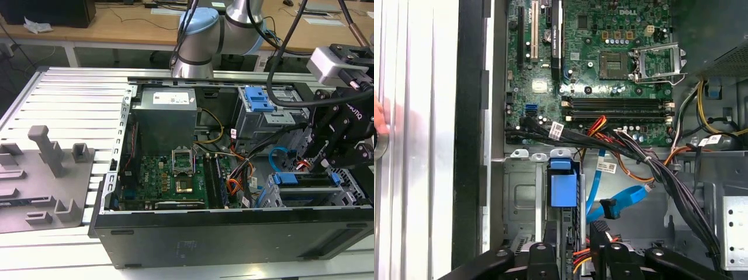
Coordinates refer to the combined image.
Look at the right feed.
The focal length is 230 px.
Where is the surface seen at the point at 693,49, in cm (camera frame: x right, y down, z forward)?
(17.6, -12.2, 30.0)

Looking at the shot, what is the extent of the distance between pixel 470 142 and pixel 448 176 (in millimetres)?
208

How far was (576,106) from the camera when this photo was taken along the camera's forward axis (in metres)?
0.328

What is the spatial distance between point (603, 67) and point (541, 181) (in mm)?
219

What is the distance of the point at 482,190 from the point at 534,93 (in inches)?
7.62

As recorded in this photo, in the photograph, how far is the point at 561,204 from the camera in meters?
0.192

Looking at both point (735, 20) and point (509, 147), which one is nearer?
point (735, 20)

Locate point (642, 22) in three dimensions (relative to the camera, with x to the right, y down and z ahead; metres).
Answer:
(0.124, -0.182, 0.347)

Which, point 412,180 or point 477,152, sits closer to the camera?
point 477,152

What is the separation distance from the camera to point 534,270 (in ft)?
0.298

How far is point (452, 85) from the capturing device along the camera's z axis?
0.358m

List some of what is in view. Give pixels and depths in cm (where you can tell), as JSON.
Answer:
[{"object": "thick black cable run", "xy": [666, 175]}, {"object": "green board", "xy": [538, 87], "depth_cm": 33.9}, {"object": "black case wall", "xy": [470, 146], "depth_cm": 17.7}, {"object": "light-blue cable", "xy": [628, 197]}, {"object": "blue-framed disk", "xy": [562, 186], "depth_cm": 19.3}]

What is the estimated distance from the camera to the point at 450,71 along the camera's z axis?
0.358 meters

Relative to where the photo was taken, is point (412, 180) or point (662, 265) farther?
point (412, 180)

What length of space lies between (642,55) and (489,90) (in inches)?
9.79

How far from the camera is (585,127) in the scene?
0.328 meters

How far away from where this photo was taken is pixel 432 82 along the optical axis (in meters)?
0.356

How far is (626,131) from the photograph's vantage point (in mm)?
315
